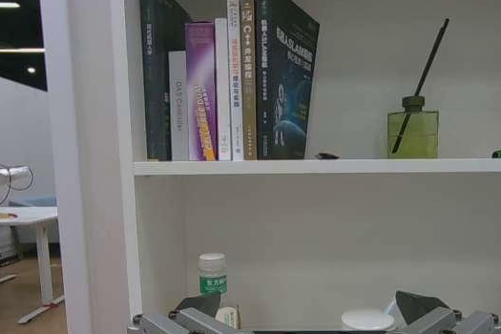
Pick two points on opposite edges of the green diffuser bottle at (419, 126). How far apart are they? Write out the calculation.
Actual size ≈ 8.6 cm
Edges: (387, 126), (437, 126)
Size in pixels = 437 − 387 = 50 px
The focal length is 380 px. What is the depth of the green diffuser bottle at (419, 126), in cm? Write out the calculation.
Depth = focal length × actual size / size in pixels = 380 × 8.6 / 50 = 65.4 cm
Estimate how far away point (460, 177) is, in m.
0.76
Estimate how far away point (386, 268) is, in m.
0.78
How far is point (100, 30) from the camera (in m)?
0.73
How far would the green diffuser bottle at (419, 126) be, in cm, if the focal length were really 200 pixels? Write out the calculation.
Depth = focal length × actual size / size in pixels = 200 × 8.6 / 50 = 34.4 cm
